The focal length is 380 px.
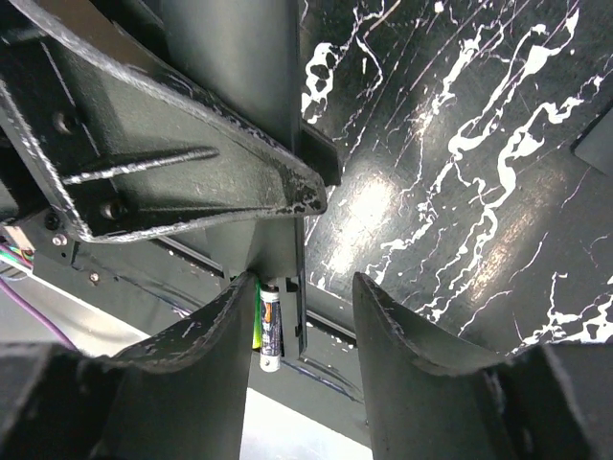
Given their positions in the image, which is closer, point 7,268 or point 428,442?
point 428,442

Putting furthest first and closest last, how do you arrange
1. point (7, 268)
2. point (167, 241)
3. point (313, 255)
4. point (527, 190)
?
point (7, 268), point (167, 241), point (313, 255), point (527, 190)

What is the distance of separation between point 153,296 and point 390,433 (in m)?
0.384

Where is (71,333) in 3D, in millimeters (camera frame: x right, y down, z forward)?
(-304, 127, 473)

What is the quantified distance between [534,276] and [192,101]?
33.0 cm

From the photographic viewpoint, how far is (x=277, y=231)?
0.438 feet

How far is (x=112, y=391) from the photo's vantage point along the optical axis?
46mm

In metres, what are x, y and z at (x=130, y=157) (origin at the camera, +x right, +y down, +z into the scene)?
(-0.056, -0.024, 0.116)

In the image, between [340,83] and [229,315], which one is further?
[340,83]

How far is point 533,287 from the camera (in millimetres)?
330

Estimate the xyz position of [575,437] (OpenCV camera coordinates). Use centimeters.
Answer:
(2.3, 1.8, 3.2)

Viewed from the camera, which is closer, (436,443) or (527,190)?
(436,443)

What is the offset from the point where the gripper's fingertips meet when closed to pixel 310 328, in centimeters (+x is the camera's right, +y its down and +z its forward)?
(0.2, 7.9, 24.4)

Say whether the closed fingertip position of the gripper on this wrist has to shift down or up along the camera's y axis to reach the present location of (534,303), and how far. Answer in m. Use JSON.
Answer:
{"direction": "down", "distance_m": 0.043}

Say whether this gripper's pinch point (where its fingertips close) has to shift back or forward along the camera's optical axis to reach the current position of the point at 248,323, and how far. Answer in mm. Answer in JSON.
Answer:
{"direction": "back", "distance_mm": 23}

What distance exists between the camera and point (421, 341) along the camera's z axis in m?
0.080

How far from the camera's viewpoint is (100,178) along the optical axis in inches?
4.85

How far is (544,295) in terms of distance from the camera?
0.331 metres

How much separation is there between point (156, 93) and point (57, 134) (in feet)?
0.120

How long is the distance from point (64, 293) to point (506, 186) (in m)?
0.491

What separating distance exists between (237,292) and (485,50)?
26.6 centimetres

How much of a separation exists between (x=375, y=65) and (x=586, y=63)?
14.8 centimetres

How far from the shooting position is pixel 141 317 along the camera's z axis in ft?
1.423

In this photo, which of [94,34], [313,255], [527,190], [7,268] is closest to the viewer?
[94,34]

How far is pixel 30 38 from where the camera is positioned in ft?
0.327

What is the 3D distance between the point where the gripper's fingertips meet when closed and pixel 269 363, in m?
0.047

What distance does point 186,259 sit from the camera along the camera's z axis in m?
0.397
